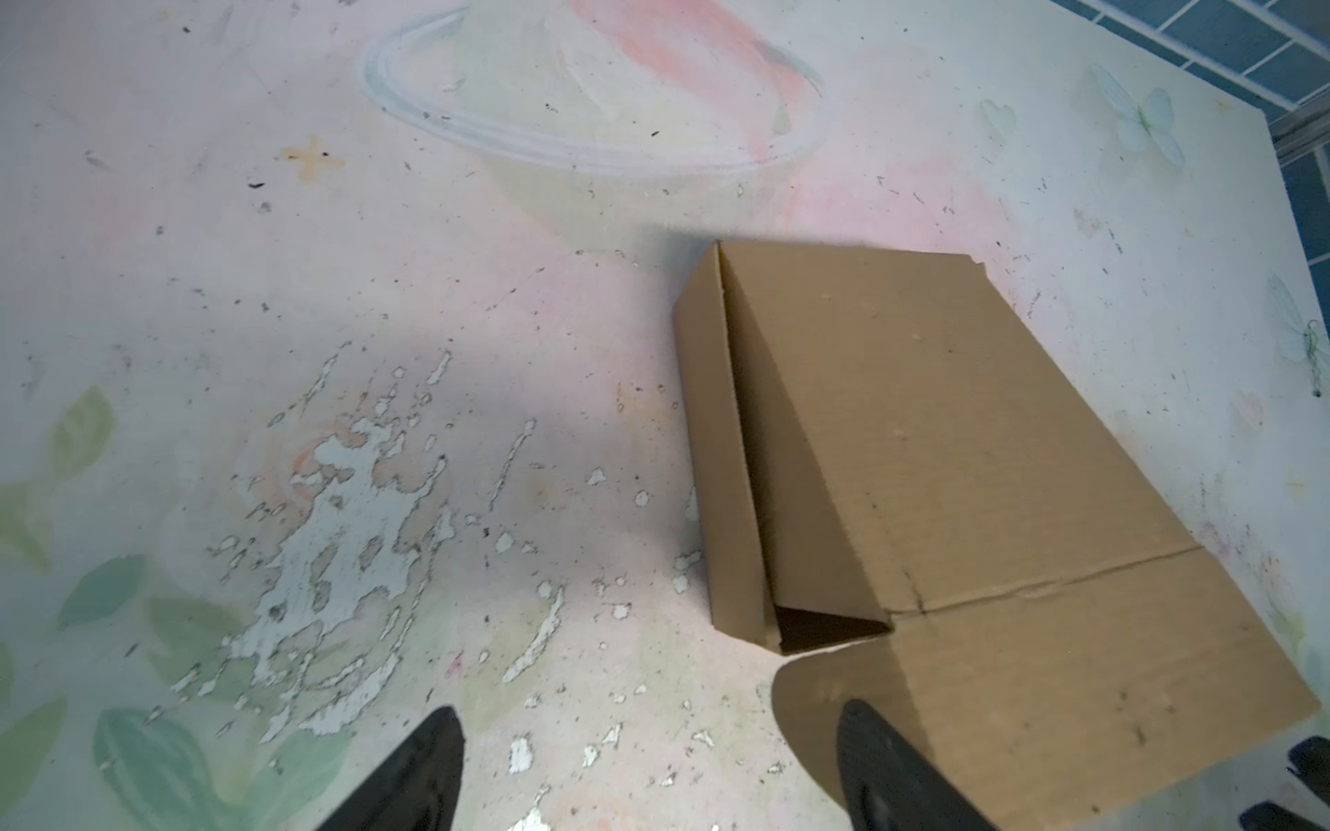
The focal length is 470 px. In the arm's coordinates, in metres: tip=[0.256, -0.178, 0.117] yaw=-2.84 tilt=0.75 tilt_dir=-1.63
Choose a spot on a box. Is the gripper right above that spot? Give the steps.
Box: pixel (935, 517)
Where the gripper would land: (560, 643)
Error right in the image ≈ 0.102 m
Error up in the image ≈ 0.043 m
Image right, in the arm's axes = (cos(yaw), sin(yaw)) = (cos(-2.84), sin(-2.84)) = (-0.955, -0.297)
Image up, in the arm's axes = (-sin(yaw), cos(yaw)) = (0.297, -0.955)
Move = error right · image right + error up · image up = 0.102 · (-0.955, -0.297) + 0.043 · (0.297, -0.955) = (-0.085, -0.071) m
New position = tip + move = (0.256, -0.178) + (-0.085, -0.071) = (0.171, -0.249) m
Length of the move = √((-0.085)² + (-0.071)²) = 0.111 m
Lined up (within 0.02 m)? 0.111 ≥ 0.02, so no
